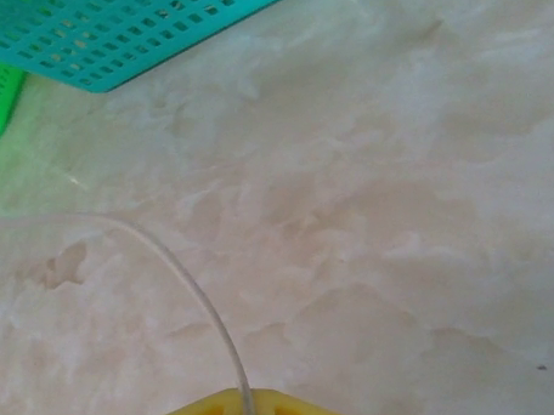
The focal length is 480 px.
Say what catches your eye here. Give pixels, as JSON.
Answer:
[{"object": "thin translucent strand", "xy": [173, 263]}]

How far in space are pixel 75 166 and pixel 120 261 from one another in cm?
10.2

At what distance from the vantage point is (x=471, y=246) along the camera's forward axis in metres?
0.15

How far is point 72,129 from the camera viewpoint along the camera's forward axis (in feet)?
1.09

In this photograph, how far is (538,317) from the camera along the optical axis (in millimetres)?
129

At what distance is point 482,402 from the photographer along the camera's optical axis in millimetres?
127

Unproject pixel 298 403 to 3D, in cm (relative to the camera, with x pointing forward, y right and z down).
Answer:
(8.1, 0.4, 3.4)

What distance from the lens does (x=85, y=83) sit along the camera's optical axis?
1.006ft

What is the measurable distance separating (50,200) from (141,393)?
0.559 ft

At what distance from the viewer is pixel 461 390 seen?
0.430 ft

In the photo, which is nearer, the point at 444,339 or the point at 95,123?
the point at 444,339

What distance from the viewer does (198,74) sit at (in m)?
0.27

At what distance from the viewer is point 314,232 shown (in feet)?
0.59

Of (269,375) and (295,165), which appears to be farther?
(295,165)

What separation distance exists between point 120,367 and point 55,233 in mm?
119

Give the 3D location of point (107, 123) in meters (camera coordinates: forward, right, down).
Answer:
(0.306, -0.110, -0.055)

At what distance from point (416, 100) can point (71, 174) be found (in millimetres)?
227

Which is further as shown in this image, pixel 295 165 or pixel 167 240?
pixel 167 240
